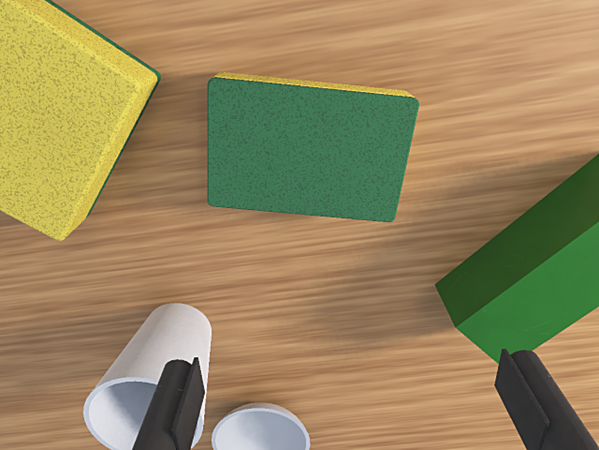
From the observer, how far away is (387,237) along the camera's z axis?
28.4cm

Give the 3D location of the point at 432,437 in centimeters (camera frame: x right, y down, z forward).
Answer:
(11.3, 18.0, 36.8)

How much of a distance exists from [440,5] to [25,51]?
0.204 m

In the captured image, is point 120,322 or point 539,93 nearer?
point 539,93

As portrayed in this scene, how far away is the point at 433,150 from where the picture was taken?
0.847 feet

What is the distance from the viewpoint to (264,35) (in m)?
0.231

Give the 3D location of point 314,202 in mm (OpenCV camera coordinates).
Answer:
(9, -13, 244)

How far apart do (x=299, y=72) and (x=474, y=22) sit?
95mm

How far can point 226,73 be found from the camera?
9.22 inches

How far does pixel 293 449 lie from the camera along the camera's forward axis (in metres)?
0.357

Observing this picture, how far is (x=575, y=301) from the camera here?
250 millimetres

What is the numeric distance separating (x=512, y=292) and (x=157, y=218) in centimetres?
21.9

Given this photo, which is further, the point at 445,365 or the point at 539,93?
the point at 445,365

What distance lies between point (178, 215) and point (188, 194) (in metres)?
0.016

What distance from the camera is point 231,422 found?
0.352 m

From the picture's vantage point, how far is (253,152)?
0.760 ft

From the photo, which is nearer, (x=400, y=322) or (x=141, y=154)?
(x=141, y=154)
